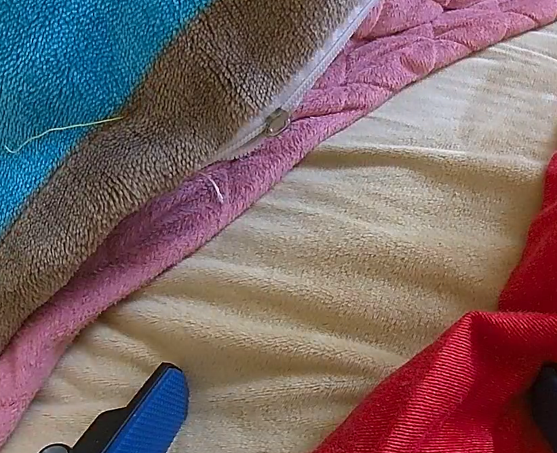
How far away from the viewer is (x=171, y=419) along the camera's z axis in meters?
0.100

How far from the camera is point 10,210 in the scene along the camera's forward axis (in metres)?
0.106

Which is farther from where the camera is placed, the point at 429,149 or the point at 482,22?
the point at 482,22

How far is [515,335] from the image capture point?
3.21 inches

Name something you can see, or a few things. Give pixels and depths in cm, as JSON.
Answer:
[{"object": "tan bed", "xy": [358, 244], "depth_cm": 13.4}]

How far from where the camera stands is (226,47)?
11.2 cm

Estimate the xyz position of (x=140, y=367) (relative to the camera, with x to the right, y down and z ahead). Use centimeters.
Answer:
(-4.6, 4.3, 12.4)

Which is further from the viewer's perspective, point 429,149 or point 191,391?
point 429,149

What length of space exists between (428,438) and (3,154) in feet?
0.433

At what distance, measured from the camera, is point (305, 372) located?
0.355 feet

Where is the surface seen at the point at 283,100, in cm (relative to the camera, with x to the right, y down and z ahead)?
(0.1, -4.1, 13.2)

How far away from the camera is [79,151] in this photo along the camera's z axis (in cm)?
11.1

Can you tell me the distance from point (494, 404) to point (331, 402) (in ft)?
0.136

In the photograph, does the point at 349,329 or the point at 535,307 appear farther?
the point at 349,329

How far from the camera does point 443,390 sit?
0.080 metres

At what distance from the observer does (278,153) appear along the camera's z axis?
16.3cm

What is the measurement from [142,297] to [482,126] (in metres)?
0.153

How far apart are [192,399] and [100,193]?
2.59 inches
